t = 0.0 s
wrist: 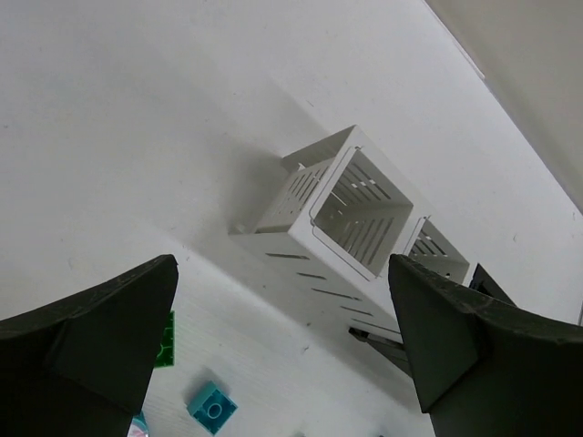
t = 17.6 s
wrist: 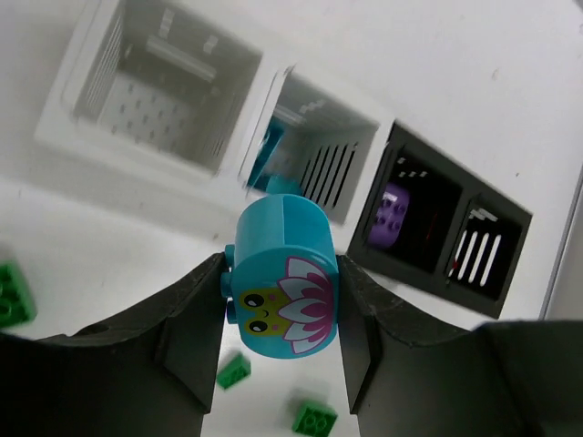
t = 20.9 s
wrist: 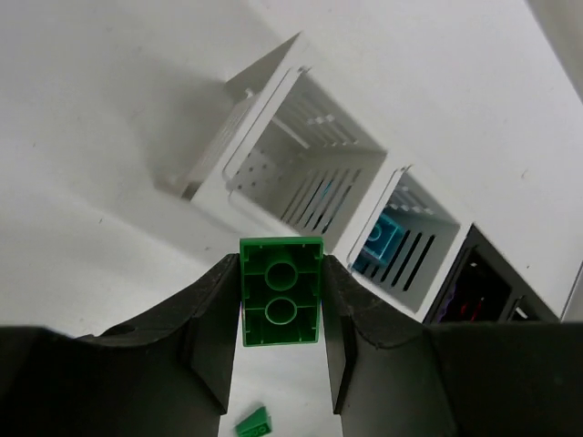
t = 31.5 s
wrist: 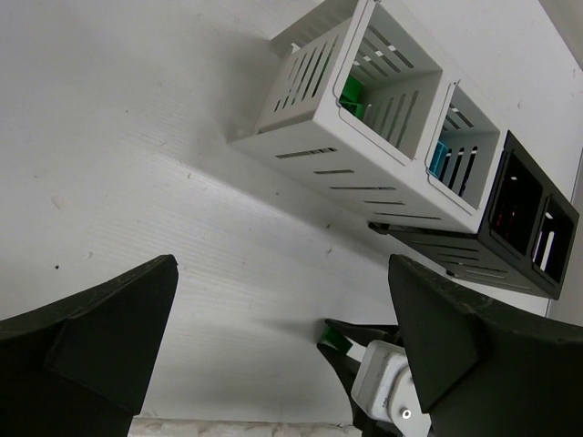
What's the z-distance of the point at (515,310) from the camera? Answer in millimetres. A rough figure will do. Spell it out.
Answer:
Eighty-five millimetres.
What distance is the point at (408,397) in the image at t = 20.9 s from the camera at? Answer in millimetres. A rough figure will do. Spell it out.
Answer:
Forty-five millimetres.
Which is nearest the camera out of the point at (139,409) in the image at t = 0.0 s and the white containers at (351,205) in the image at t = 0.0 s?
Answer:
The point at (139,409) in the image at t = 0.0 s.
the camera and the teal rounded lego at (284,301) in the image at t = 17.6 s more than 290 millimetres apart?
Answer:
No.
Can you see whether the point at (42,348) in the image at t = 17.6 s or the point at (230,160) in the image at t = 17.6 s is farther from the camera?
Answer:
The point at (230,160) in the image at t = 17.6 s.
